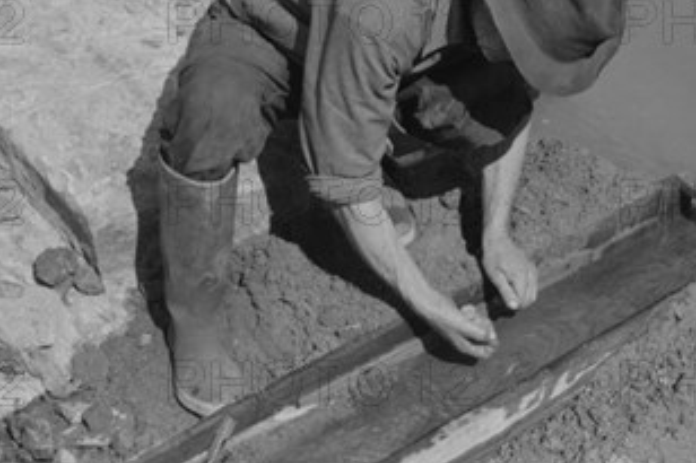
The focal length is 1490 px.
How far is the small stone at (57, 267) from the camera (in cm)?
444.5
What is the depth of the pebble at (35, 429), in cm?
412.1
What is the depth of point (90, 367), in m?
4.34
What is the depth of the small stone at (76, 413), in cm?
425.0
